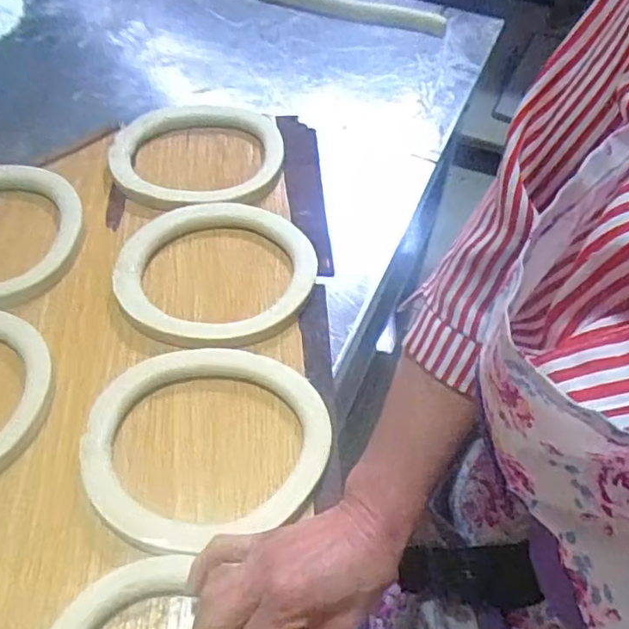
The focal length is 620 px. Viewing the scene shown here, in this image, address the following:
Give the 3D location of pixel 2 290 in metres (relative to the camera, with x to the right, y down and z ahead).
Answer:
(-0.294, -0.023, 0.577)

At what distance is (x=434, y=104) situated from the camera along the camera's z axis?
0.853 m

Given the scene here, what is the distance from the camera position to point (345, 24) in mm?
937

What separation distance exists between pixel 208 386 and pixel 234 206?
221 millimetres

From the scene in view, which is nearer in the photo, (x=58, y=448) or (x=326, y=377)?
(x=58, y=448)

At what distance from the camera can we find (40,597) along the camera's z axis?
1.379ft

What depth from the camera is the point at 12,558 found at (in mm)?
436

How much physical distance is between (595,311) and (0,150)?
765 millimetres

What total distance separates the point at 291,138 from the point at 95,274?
0.983 ft

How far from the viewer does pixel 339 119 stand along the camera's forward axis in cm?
90.8

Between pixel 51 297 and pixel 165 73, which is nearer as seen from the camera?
pixel 51 297

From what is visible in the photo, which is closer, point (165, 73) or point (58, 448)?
point (58, 448)

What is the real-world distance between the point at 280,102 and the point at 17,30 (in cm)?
40.9

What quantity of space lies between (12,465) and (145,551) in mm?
136

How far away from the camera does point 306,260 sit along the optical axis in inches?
24.49

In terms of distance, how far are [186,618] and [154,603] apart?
24 millimetres

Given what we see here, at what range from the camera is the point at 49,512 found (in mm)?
462

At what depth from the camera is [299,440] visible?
0.502 metres

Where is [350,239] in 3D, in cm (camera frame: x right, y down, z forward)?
(6.3, -13.1, 107.8)

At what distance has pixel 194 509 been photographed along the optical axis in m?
0.459

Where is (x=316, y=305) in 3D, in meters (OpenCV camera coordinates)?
(0.002, -0.009, 0.586)

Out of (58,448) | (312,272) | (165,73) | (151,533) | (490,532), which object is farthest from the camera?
(165,73)

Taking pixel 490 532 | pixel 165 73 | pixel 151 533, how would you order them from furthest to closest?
pixel 165 73, pixel 151 533, pixel 490 532
